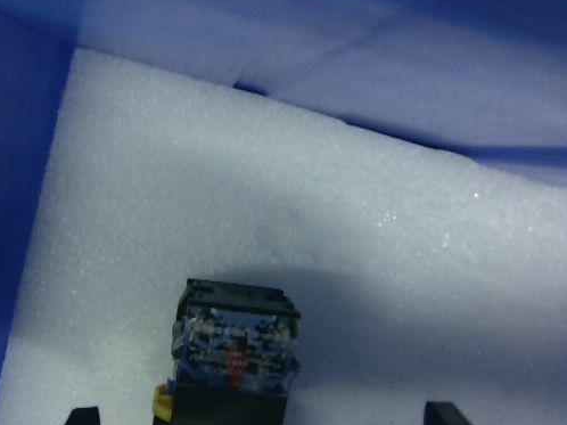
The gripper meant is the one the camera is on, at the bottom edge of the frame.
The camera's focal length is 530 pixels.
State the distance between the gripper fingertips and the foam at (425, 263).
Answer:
~3.0 in
